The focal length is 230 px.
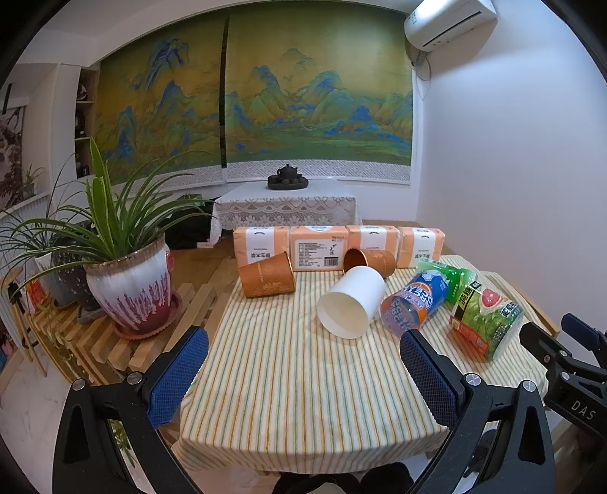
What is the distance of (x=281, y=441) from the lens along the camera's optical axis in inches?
6.90

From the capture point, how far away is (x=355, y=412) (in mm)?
204

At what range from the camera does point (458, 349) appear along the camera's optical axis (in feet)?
0.882

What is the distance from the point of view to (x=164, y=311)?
0.330 meters

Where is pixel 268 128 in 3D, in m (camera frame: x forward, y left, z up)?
(1.540, 0.271, 0.975)

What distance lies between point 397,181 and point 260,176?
43.30 inches

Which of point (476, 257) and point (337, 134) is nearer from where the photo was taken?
point (476, 257)

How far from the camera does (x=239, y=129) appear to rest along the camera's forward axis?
5.037 ft

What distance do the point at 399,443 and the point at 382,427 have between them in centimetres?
2.7

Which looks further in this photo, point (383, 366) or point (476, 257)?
point (476, 257)

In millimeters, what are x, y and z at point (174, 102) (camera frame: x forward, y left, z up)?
(1366, 1057, 1268)

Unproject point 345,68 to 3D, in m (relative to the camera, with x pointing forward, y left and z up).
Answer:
(1.314, -0.309, 1.441)

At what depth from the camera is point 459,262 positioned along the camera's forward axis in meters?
0.501

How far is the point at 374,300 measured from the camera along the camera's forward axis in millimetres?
303

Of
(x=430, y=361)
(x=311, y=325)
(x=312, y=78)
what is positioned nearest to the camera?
(x=430, y=361)

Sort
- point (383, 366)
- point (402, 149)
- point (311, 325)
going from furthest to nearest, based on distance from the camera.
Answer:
1. point (402, 149)
2. point (311, 325)
3. point (383, 366)

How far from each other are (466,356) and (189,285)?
540 millimetres

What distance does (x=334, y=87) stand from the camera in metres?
1.397

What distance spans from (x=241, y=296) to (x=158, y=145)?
1.885 metres

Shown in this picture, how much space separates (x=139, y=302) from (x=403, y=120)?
1.961 meters

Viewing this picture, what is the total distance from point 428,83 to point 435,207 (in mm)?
1022

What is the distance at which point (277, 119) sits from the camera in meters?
1.512
